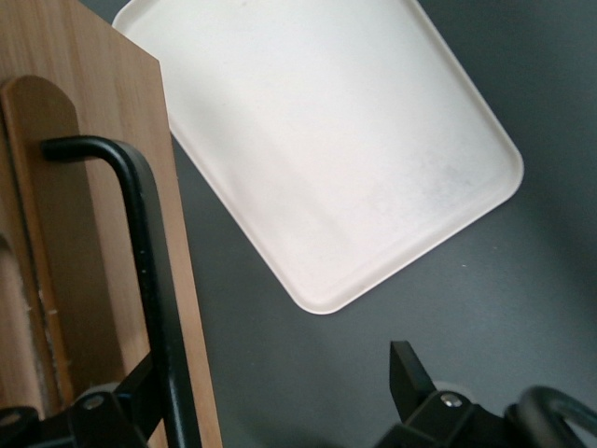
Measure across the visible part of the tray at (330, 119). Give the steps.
Real span ≈ 27.5 cm
Edges: (205, 177), (431, 23)
Span in pixels = √((431 − 205)² + (177 − 23)²) = 273 px
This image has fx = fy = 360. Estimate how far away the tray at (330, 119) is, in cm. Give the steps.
Distance from the camera = focal length × real span / span in pixels = 360 × 27.5 / 273 = 36.3 cm
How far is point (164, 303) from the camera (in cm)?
11.9
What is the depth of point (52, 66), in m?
0.14
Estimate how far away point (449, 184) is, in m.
0.37
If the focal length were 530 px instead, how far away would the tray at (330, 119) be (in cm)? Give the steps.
Distance from the camera = focal length × real span / span in pixels = 530 × 27.5 / 273 = 53.4 cm
